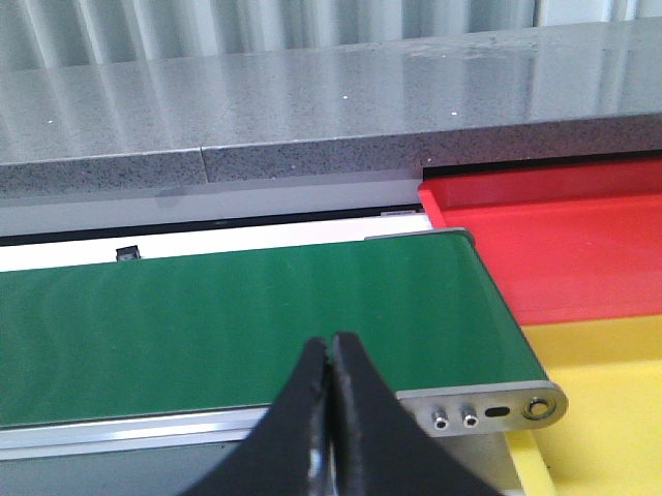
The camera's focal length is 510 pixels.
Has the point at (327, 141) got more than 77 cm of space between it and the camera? No.
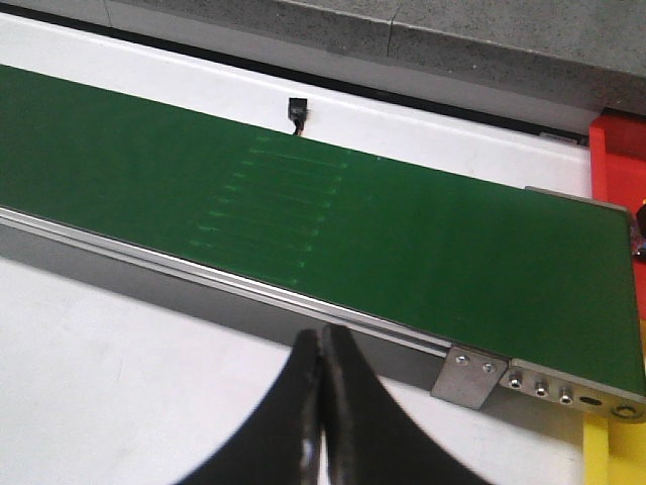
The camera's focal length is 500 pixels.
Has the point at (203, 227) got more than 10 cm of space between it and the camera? Yes.
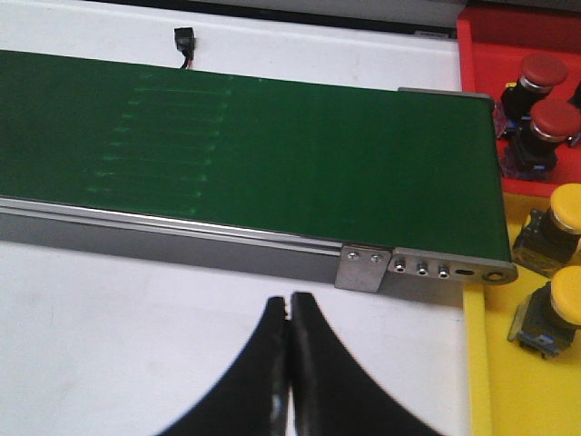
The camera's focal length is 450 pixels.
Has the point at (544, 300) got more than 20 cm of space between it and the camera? Yes.
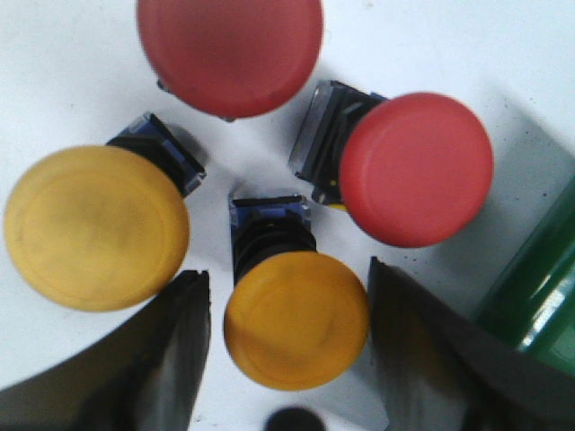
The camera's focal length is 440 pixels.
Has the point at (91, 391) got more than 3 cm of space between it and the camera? Yes.
